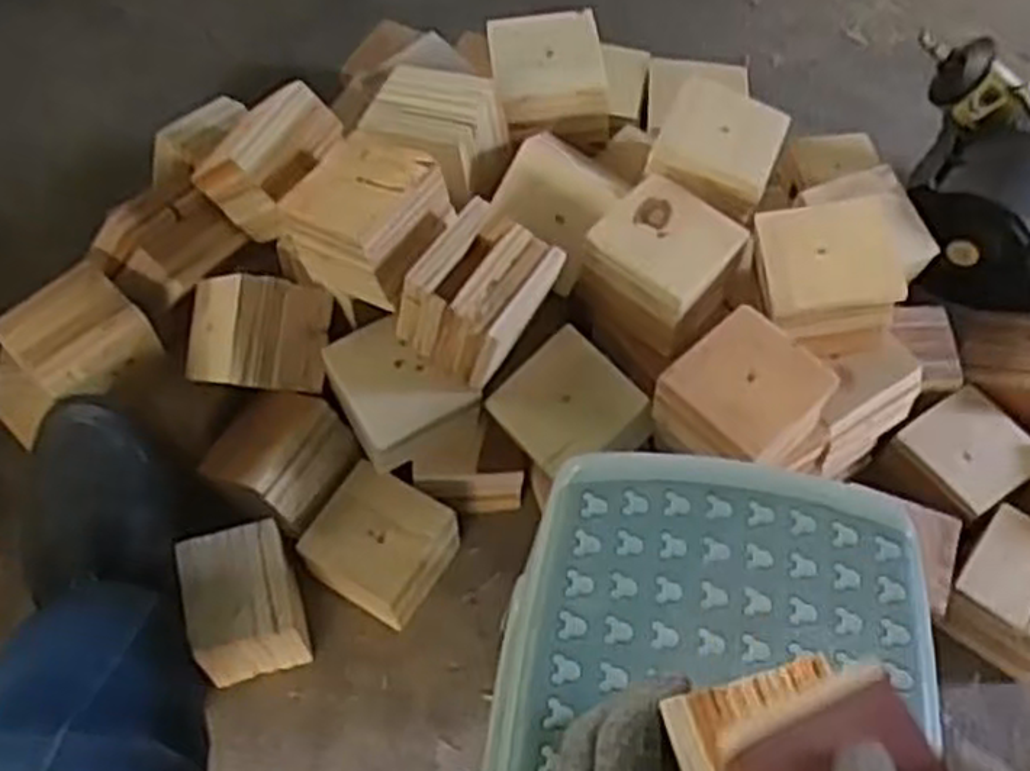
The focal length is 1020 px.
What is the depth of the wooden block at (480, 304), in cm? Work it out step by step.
Edge pixels: (519, 223), (427, 365)
Actual span: about 12.9 cm
Span in pixels = sqrt((519 - 427)^2 + (365 - 223)^2) = 169 px
Distance from the camera = focal length * actual span / span in pixels = 1020 * 12.9 / 169 = 77.9 cm
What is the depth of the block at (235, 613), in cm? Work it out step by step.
Edge pixels: (220, 530), (258, 676)
Actual span: about 12.1 cm
Span in pixels = sqrt((258 - 220)^2 + (676 - 530)^2) = 151 px
Distance from the camera = focal length * actual span / span in pixels = 1020 * 12.1 / 151 = 81.7 cm
